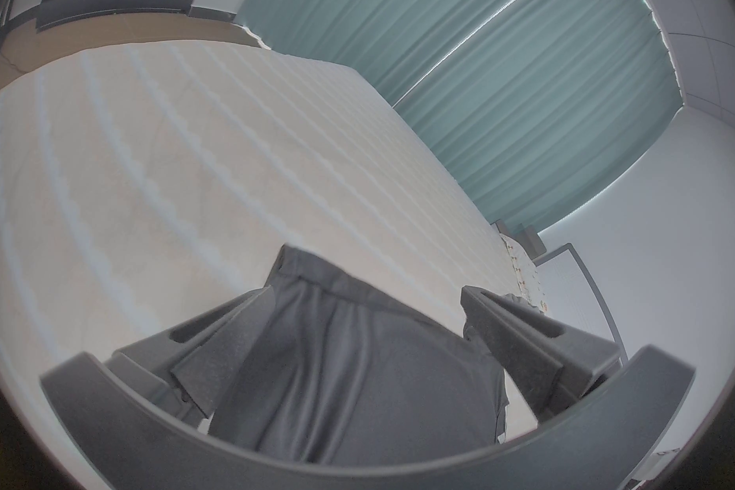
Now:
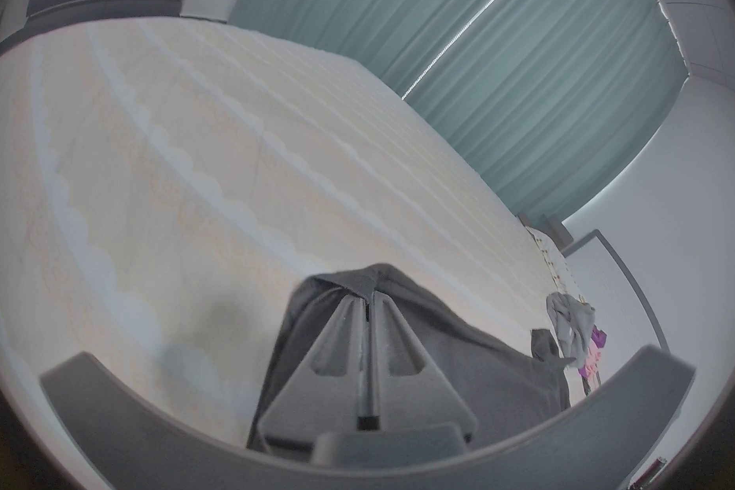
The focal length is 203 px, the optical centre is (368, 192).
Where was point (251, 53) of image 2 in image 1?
[260, 79]
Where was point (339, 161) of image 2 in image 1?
[320, 174]
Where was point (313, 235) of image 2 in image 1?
[298, 221]
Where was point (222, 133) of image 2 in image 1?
[246, 156]
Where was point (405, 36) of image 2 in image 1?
[402, 46]
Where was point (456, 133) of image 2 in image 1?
[441, 142]
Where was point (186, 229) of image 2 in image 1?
[233, 213]
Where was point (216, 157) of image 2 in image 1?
[244, 173]
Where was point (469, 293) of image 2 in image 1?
[404, 273]
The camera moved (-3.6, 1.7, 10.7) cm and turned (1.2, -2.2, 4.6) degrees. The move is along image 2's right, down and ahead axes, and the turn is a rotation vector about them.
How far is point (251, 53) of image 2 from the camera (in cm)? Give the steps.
Match in image 1: (260, 79)
Lens distortion: too large to triangulate
Depth by eye ≈ 25.8 cm
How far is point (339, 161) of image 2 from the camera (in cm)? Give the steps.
Match in image 1: (320, 174)
Lens distortion: small
With the camera's turn undone = (320, 174) rotated by (-1.2, 2.2, -4.6) degrees = (327, 182)
Shift in y = 182 − 161 = 21 px
Pixels from centre = 182 − 192 = -10 px
Depth = (focal length × move down − pixels from centre × move ahead) / shift = (203 × 1.7 − (-10) × 10.7) / 21 = (345.1 − (-107)) / 21 = 452.1 / 21 = 21.5 cm
